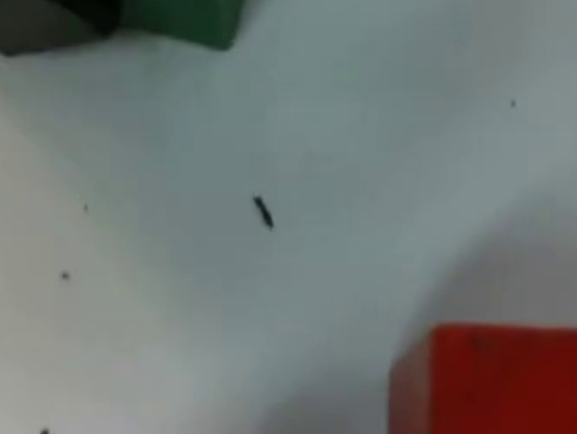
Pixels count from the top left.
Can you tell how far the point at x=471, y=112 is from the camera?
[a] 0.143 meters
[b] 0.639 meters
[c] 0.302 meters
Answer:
a
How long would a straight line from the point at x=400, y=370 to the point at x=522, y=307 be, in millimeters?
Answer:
26 millimeters
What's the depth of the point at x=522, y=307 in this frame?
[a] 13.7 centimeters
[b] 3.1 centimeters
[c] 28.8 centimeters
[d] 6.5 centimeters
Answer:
a
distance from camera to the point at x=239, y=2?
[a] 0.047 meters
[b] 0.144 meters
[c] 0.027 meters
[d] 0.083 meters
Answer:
b
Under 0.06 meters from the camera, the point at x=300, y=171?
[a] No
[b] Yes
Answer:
a
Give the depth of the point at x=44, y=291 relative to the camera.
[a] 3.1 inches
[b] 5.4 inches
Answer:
b
